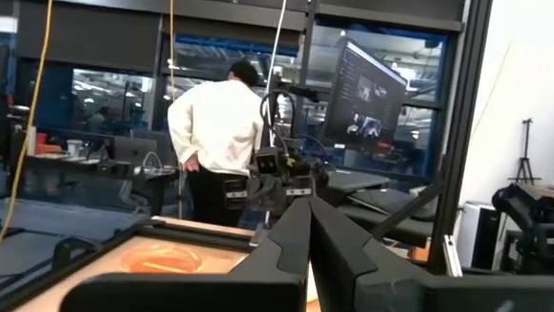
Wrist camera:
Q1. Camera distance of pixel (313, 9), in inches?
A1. Estimated at 129 in.

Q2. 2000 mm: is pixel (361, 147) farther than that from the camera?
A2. no

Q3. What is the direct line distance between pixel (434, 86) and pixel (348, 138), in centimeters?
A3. Just about 289 cm.

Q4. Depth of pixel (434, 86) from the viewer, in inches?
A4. The camera is 139 in from pixel (434, 86).

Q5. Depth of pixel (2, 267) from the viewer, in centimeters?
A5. The camera is 209 cm from pixel (2, 267).

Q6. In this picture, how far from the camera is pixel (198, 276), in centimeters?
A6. Its depth is about 4 cm.

